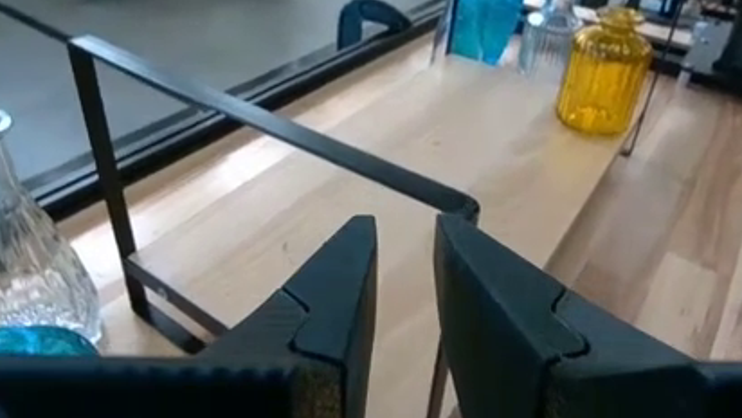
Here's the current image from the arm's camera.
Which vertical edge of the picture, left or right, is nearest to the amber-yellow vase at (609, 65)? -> right
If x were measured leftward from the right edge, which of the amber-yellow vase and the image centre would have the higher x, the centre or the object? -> the centre
